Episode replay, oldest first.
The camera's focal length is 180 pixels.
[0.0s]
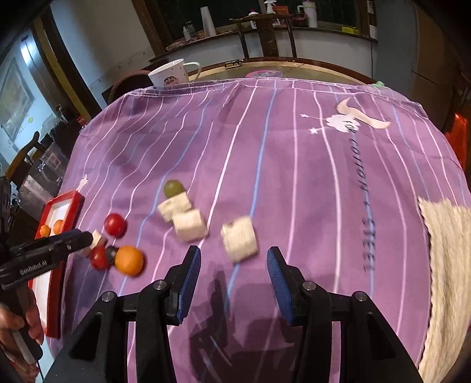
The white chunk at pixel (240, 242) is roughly twenty-eight millimetres across.
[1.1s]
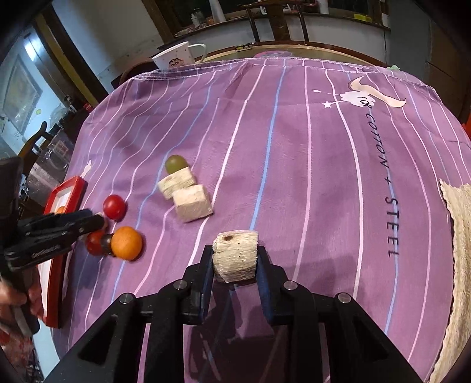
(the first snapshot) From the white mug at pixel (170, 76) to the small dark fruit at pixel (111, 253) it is four hundred eight millimetres.
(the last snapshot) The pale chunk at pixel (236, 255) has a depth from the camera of one hundred three millimetres.
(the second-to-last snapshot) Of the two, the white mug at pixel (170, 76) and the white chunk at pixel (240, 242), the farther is the white mug.
